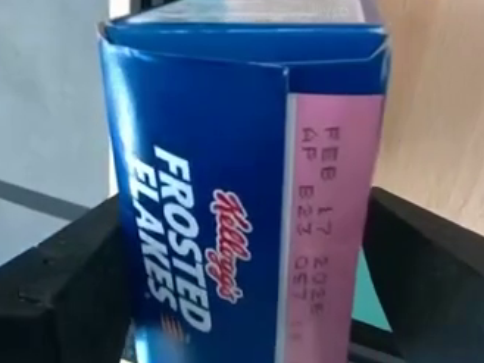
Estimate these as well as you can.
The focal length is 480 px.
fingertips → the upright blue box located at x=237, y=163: 4.4 cm
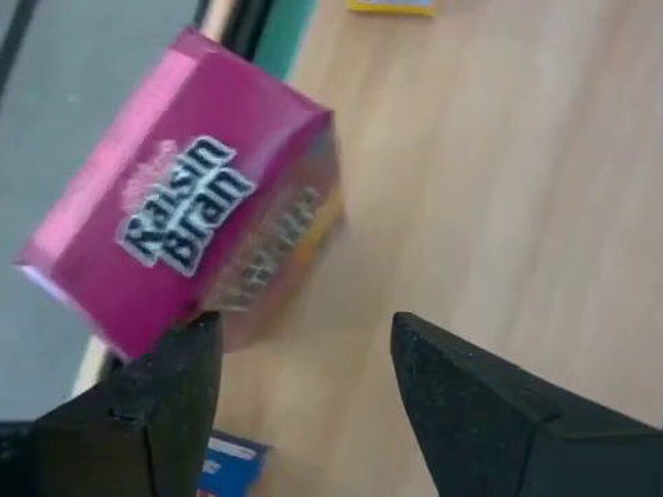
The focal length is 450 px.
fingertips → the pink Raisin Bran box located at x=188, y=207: 4.2 cm
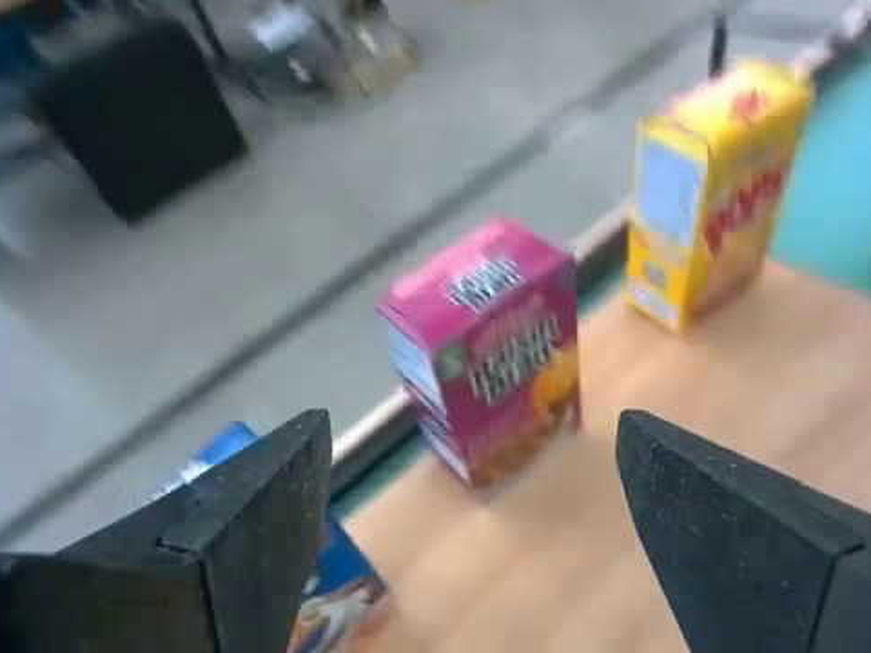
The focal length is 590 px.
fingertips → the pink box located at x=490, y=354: 12.0 cm
